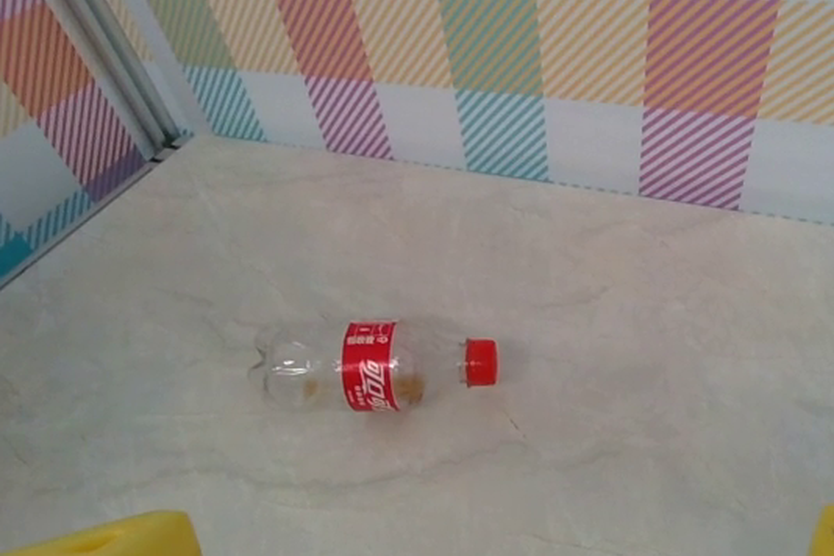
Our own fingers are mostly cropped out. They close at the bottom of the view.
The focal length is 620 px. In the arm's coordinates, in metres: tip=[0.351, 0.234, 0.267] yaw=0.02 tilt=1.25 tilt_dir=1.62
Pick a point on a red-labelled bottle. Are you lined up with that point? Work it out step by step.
Red-labelled bottle: pixel (377, 370)
Going straight down, the gripper lands: below the picture
Gap right in the picture ≈ -0.096 m
Gap up in the picture ≈ 0.200 m
Picture right, in the arm's axes = (cos(yaw), sin(yaw)) = (cos(0.02), sin(0.02)) = (1.000, 0.020)
Picture up, in the arm's axes = (-sin(yaw), cos(yaw)) = (-0.020, 1.000)
Move = gap right · picture right + gap up · picture up = -0.096 · (1.000, 0.020) + 0.200 · (-0.020, 1.000) = (-0.100, 0.198) m
New position = tip + move = (0.351, 0.234) + (-0.100, 0.198) = (0.251, 0.432) m
Distance to move = √((-0.100)² + 0.198²) = 0.222 m
Lined up (within 0.02 m)? 0.222 ≥ 0.02, so no
